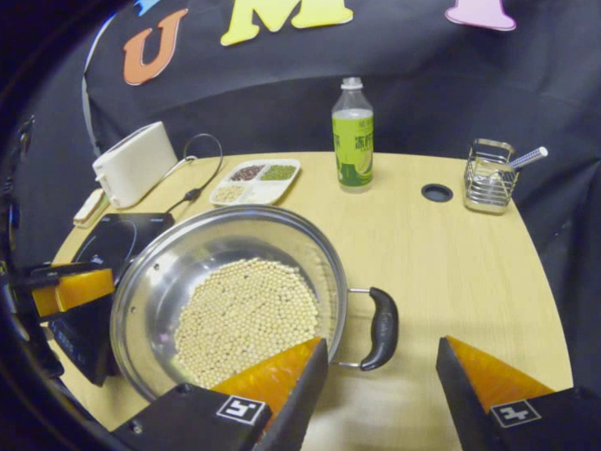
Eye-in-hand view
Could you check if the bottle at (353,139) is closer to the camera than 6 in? no
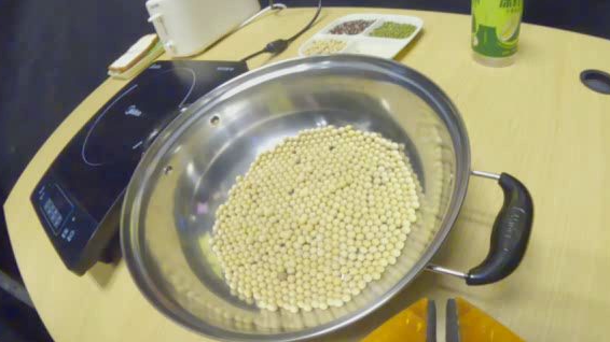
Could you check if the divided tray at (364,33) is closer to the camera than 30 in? yes
